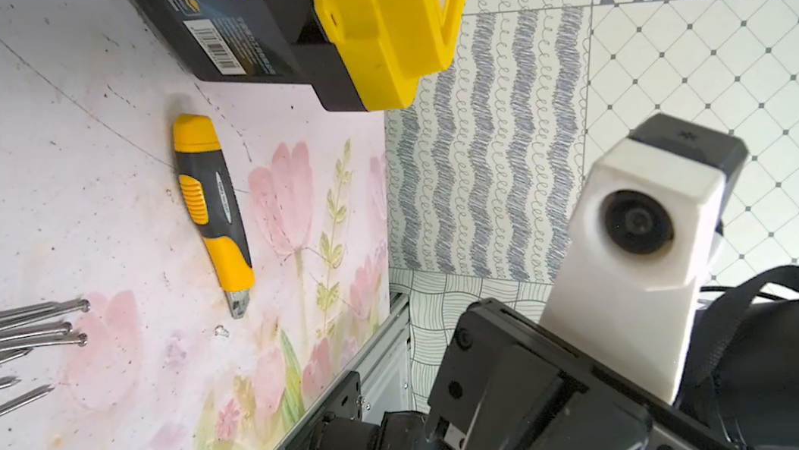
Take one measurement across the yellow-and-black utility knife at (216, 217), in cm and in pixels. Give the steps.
Real size ≈ 15.4 cm
Endpoints: (183, 115), (246, 307)
Apparent size = √((246 - 183)² + (307 - 115)²) = 202 px
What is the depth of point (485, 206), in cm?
75.5
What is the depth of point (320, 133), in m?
0.527
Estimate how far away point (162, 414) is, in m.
0.344
